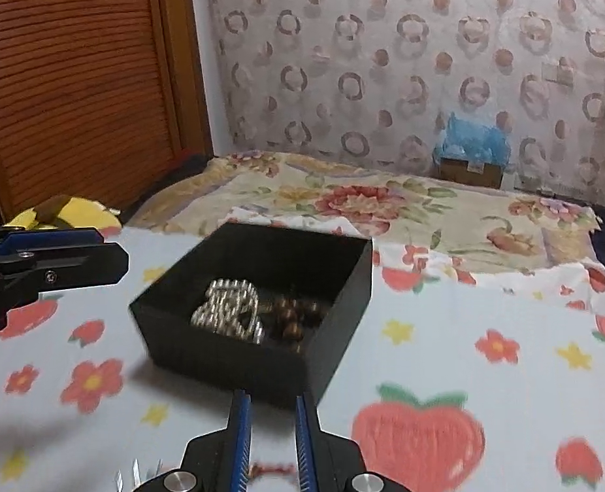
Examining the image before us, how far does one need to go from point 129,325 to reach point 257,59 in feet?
6.99

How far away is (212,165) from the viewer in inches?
55.11

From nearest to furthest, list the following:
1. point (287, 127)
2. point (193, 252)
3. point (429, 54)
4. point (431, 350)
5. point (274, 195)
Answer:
point (431, 350) → point (193, 252) → point (274, 195) → point (429, 54) → point (287, 127)

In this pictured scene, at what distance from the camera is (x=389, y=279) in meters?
0.35

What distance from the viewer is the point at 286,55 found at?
2.05m

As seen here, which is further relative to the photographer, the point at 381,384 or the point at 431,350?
the point at 431,350

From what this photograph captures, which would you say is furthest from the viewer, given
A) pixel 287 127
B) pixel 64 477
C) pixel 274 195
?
pixel 287 127

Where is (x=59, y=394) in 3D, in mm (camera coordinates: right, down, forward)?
(-182, 106, 246)

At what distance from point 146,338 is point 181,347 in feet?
0.11

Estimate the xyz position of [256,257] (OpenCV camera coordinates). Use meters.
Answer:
(-0.039, 0.009, 0.339)

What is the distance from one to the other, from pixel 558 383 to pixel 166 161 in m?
1.35

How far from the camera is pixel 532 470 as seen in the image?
0.17 metres

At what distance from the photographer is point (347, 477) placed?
0.251ft

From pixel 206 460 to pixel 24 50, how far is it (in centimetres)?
110.0

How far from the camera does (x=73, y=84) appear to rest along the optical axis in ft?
3.05

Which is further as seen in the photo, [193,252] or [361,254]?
[193,252]

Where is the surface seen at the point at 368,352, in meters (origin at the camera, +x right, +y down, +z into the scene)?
(0.047, 0.073, 0.271)

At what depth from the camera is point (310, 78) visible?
206.2 cm

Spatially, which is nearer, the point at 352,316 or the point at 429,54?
the point at 352,316

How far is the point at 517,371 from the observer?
24.1 centimetres

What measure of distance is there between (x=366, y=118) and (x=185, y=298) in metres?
1.95

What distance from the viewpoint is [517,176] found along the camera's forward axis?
184.9 centimetres

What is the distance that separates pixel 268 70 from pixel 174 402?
2185 millimetres
